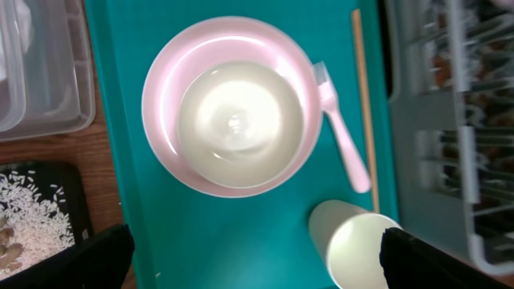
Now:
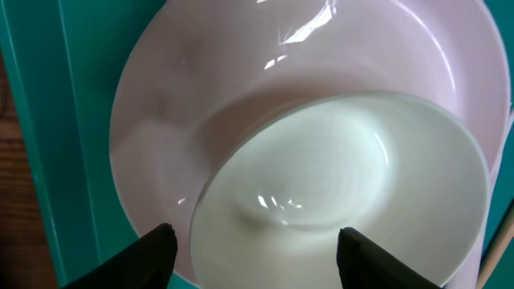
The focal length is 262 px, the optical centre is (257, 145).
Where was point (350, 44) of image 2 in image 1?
[238, 57]
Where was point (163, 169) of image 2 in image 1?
[168, 129]
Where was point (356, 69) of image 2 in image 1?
[245, 66]
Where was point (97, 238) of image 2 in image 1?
[139, 181]
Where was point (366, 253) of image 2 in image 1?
on the gripper
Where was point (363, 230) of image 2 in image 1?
[278, 145]
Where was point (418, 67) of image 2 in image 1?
[271, 58]
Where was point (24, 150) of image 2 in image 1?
[103, 137]
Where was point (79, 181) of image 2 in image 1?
[129, 147]
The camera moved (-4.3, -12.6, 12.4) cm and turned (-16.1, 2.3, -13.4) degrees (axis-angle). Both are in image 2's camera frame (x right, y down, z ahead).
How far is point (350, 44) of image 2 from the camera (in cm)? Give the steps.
Match in image 1: (238, 57)
Lens distortion: small
With the camera's turn undone = (238, 57) rotated by (16.1, -2.3, 13.4) degrees = (257, -40)
Shift in x = 257 - 350 = -93 px
Pixels from centre = 257 - 257 = 0 px
Depth = (focal length * move right - pixels from centre * move ahead) / shift = (262 * (-4.3) - 0 * 12.4) / (-93) = (-1126.6 - 0) / (-93) = -1126.6 / (-93) = 12.1 cm
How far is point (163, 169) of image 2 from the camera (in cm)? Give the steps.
Match in image 1: (168, 129)
Lens distortion: small
With the camera's turn undone = (168, 129) rotated by (16.1, -2.3, 13.4) degrees = (165, 28)
Shift in y = 28 - 169 = -141 px
Pixels from centre = 28 - 145 = -117 px
Depth = (focal length * move down - pixels from centre * move ahead) / shift = (262 * (-12.6) - (-117) * 12.4) / (-141) = (-3301.2 - (-1450.8)) / (-141) = -1850.4 / (-141) = 13.1 cm
